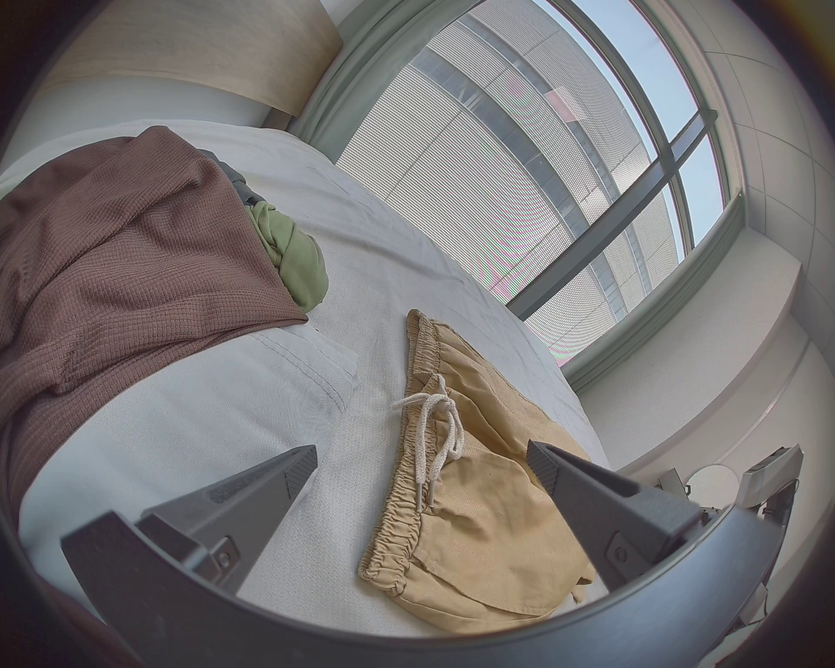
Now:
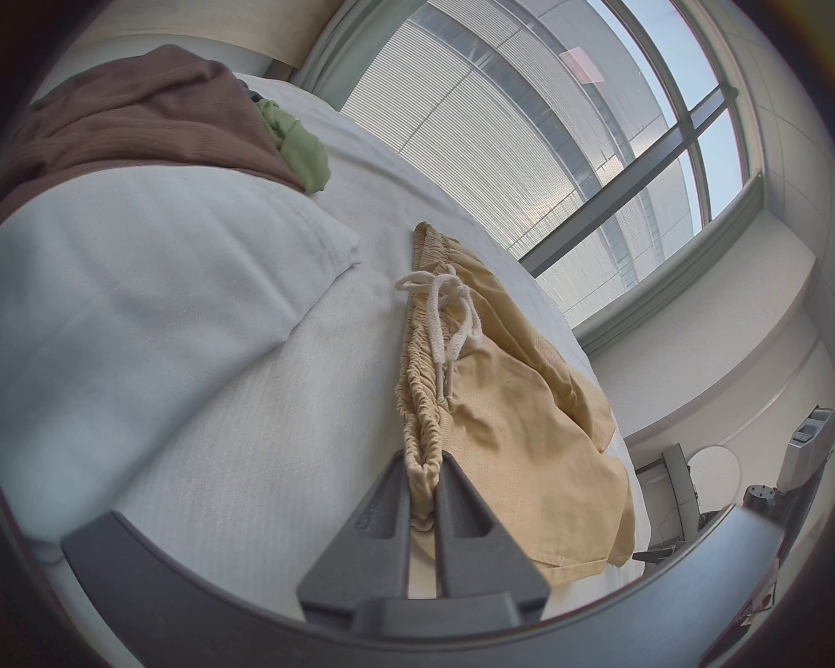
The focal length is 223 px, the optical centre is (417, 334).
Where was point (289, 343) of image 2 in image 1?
[313, 490]
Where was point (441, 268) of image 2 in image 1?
[432, 381]
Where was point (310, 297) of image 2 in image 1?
[324, 447]
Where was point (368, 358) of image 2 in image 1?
[372, 483]
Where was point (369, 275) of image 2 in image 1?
[367, 393]
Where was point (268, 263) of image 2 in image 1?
[290, 438]
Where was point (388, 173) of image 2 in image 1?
[382, 246]
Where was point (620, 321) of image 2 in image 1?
[611, 353]
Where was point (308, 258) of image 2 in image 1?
[318, 415]
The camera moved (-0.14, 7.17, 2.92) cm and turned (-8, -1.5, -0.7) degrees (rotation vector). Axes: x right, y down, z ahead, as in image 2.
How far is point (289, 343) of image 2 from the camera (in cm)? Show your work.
Match in image 1: (313, 490)
Lens distortion: too large to triangulate
Estimated depth ≈ 9.7 cm
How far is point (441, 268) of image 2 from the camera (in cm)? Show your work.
Match in image 1: (432, 381)
Lens distortion: small
Without the rotation = (432, 381) rotated by (8, 1.5, 0.7) degrees = (437, 349)
Shift in y = 349 − 268 = 81 px
Pixels from centre = 349 − 334 = 15 px
Depth = (focal length × move down − pixels from centre × move ahead) / shift = (223 × 7.17 − 15 × 2.92) / 81 = (1598.91 − 43.8) / 81 = 1555.11 / 81 = 19.2 cm
